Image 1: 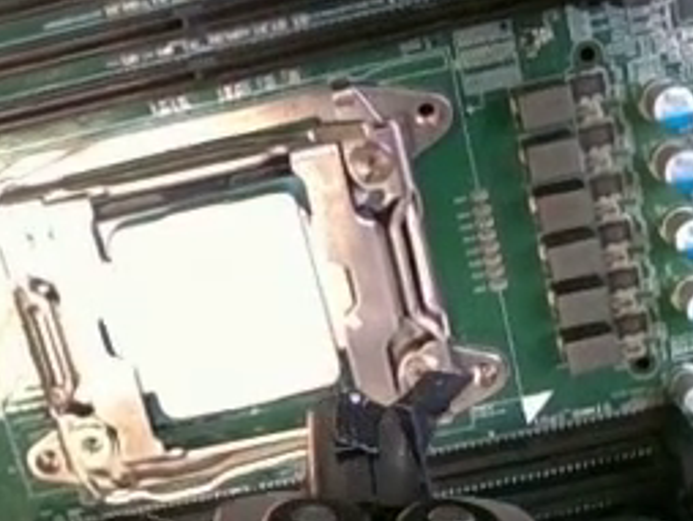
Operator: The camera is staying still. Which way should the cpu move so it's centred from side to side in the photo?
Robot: right
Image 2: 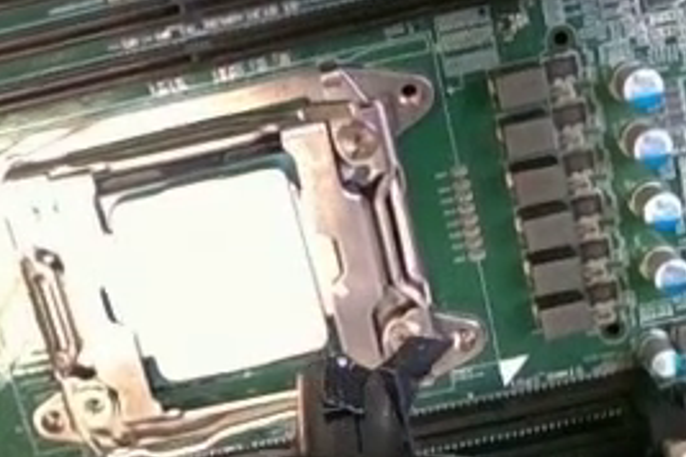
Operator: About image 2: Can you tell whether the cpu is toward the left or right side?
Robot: left
